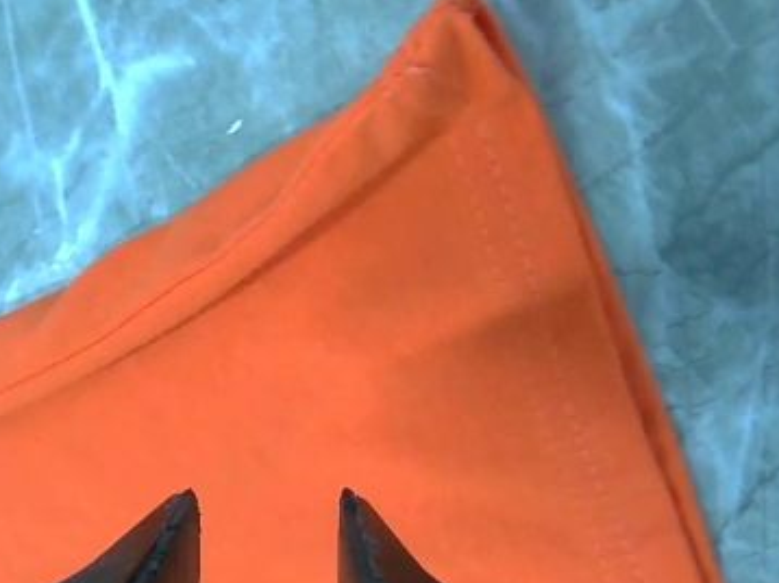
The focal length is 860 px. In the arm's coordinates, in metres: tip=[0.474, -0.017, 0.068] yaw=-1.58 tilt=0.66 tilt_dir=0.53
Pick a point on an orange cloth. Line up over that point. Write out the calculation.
Orange cloth: pixel (388, 316)
Spot straight below the gripper: (360, 423)
Gap right in the image ≈ 0.006 m
Gap up in the image ≈ 0.026 m
Image right, in the arm's axes = (cos(yaw), sin(yaw)) = (cos(-1.58), sin(-1.58)) = (-0.009, -1.000)
Image up, in the arm's axes = (-sin(yaw), cos(yaw)) = (1.000, -0.009)
Move = gap right × image right + gap up × image up = 0.006 × (-0.009, -1.000) + 0.026 × (1.000, -0.009) = (0.026, -0.006) m
New position = tip + move = (0.474, -0.017) + (0.026, -0.006) = (0.500, -0.023) m
Length of the move = √(0.026² + (-0.006)²) = 0.027 m
Already lined up (within 0.02 m)? 0.027 ≥ 0.02, so no
